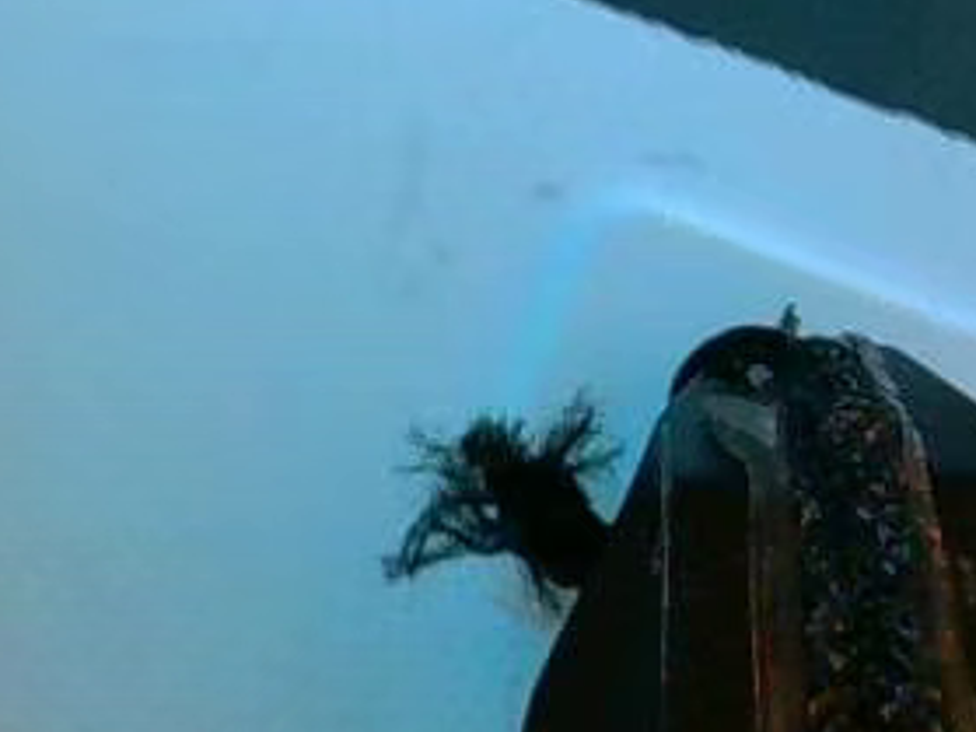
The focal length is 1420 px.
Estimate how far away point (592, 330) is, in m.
0.135
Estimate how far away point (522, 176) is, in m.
0.139
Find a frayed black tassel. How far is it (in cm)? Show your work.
Location: (501, 492)
Opposite edges: (419, 475), (588, 506)
Apparent size = √((588 - 419)² + (506 - 475)²) = 172 px
Physical size ≈ 1.6 cm
Distance = focal length × physical size / apparent size = 1420 × 1.6 / 172 = 13.2 cm
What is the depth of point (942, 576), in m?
0.075
